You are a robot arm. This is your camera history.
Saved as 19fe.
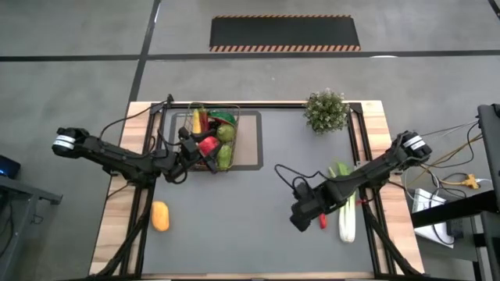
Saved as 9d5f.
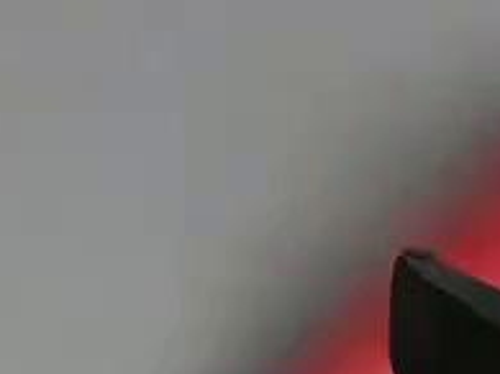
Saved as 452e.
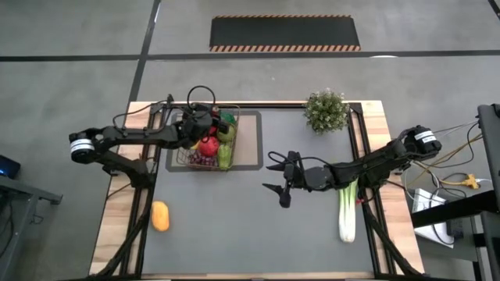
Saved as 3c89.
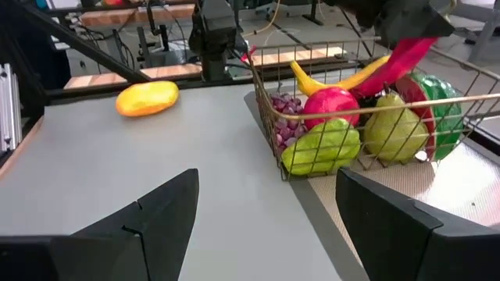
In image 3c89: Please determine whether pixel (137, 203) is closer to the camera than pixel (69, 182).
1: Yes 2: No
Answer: 1
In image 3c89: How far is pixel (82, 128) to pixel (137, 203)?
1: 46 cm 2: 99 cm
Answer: 1
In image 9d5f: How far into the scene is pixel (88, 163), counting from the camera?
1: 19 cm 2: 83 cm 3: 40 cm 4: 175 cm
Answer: 1
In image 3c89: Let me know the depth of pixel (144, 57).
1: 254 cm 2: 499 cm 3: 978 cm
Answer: 1
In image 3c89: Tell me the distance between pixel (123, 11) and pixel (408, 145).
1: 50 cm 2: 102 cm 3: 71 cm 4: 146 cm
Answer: 4
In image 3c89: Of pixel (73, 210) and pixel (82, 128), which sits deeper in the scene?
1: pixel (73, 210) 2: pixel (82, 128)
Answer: 2
